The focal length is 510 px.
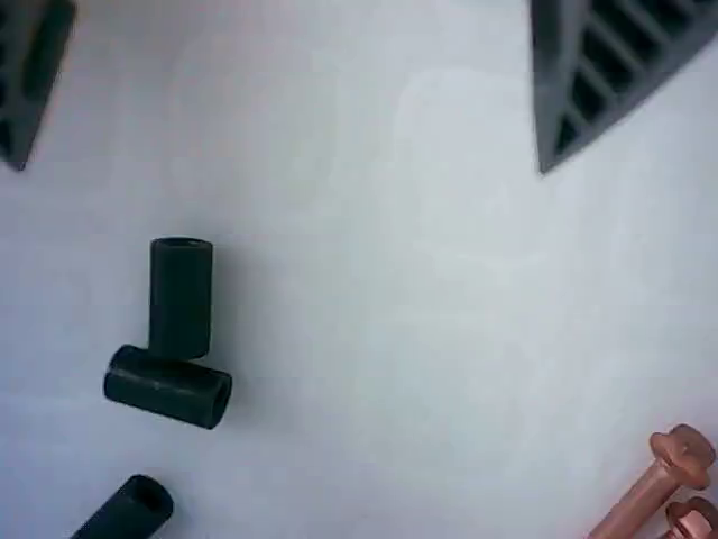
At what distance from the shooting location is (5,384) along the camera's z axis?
0.855 feet

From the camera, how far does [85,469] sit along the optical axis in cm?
25.9

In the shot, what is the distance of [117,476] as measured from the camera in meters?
0.26

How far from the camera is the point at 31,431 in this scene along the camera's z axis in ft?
0.85

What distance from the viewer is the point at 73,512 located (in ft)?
0.84

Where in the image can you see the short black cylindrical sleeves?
[180,299]
